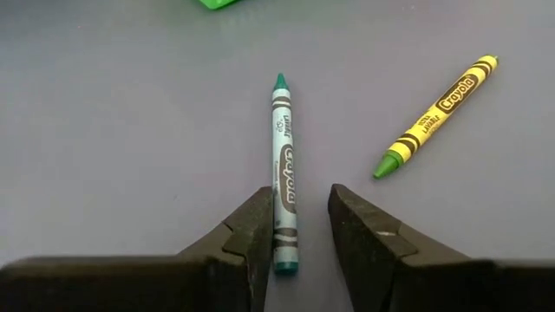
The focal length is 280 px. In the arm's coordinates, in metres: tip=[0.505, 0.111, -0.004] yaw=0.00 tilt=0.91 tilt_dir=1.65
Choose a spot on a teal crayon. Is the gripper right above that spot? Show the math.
Teal crayon: pixel (283, 165)
Spot straight below the gripper: (304, 202)
Offset right in the image ≈ -0.007 m
Offset up in the image ≈ 0.013 m
Image right, in the arm's axes = (cos(yaw), sin(yaw)) = (cos(0.00), sin(0.00)) = (1.000, 0.000)
Image up, in the arm's axes = (-sin(yaw), cos(yaw)) = (0.000, 1.000)
Move = offset right · image right + offset up · image up = -0.007 · (1.000, 0.000) + 0.013 · (0.000, 1.000) = (-0.007, 0.013) m
Target = tip + move = (0.505, 0.111) + (-0.007, 0.013) = (0.498, 0.124) m
Length of the move = √((-0.007)² + 0.013²) = 0.015 m
Lined up (within 0.02 m)? 0.015 < 0.02, so yes
